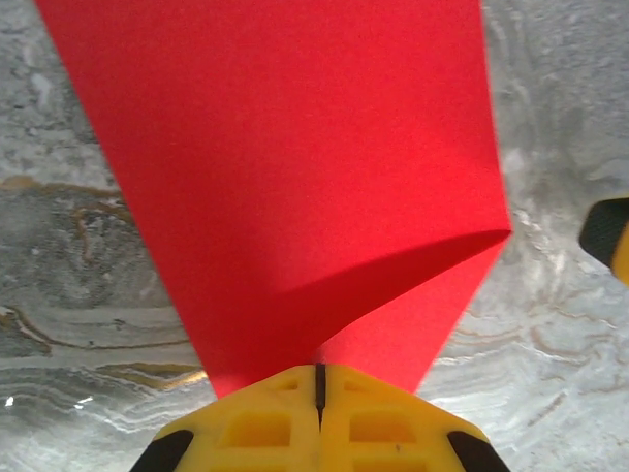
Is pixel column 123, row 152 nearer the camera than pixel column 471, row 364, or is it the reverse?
Pixel column 123, row 152

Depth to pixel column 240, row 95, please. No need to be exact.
Approx. 3 inches

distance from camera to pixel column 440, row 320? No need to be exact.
Approx. 5 inches

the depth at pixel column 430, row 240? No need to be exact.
Approx. 5 inches

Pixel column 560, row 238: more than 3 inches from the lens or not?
Yes

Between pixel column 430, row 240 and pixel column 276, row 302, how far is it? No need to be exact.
Approx. 2 inches

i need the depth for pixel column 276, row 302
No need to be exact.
Approx. 4 inches

